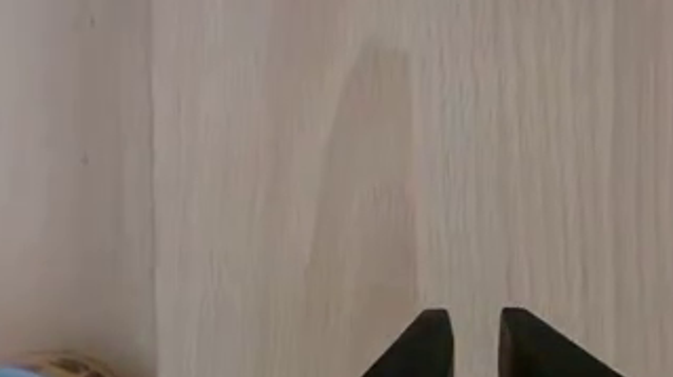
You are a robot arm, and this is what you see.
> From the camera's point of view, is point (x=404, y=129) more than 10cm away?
Yes
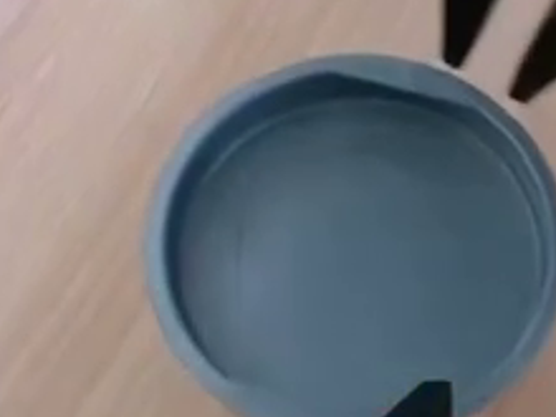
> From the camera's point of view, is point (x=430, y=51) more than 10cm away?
Yes
